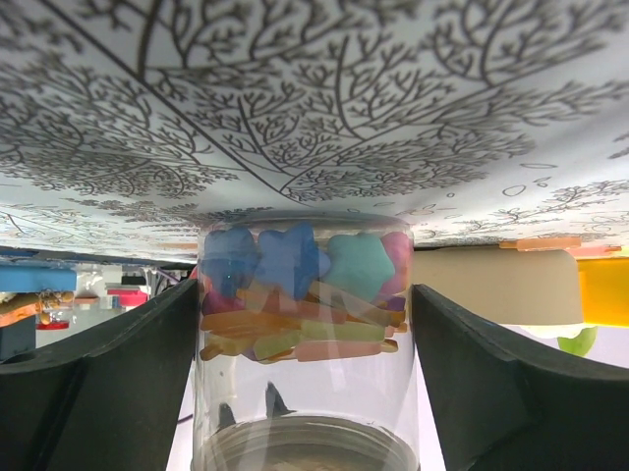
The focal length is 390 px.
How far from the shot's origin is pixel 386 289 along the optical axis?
12.3cm

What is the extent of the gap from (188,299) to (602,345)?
941mm

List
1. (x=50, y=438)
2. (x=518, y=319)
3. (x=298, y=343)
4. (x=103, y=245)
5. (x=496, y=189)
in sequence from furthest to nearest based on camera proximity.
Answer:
(x=103, y=245)
(x=518, y=319)
(x=298, y=343)
(x=496, y=189)
(x=50, y=438)

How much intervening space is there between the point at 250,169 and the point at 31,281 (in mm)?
764

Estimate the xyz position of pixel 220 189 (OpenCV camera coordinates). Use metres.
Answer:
(-0.020, -0.011, 0.089)

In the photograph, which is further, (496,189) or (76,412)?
(496,189)

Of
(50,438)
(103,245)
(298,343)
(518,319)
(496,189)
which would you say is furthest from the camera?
(103,245)

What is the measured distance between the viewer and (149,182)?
0.269 ft

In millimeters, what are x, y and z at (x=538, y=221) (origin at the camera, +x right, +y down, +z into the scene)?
(82, -6, 135)

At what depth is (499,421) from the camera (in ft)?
0.232

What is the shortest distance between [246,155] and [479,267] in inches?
7.44

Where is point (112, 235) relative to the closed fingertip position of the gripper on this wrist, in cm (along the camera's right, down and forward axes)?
(-9.0, -2.0, 3.0)

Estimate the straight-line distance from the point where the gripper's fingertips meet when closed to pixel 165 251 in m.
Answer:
0.170

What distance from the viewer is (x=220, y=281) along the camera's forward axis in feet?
0.398

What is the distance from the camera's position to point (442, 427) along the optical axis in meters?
0.100

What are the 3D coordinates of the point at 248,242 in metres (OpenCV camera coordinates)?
(-0.018, 0.001, 0.116)

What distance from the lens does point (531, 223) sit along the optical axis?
141mm

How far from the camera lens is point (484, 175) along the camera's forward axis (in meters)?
0.076

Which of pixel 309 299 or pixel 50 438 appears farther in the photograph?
pixel 309 299

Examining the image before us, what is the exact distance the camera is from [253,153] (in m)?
0.064

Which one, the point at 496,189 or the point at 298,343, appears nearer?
the point at 496,189

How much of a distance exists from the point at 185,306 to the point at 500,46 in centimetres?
10.8

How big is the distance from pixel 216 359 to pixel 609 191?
11.5 cm

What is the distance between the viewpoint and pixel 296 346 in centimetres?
11.2

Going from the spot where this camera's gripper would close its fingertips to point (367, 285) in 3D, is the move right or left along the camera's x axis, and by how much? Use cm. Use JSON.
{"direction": "right", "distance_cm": 2.0}

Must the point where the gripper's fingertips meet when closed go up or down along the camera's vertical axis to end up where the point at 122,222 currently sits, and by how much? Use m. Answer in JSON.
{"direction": "up", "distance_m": 0.024}

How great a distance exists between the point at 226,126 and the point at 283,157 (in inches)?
0.59
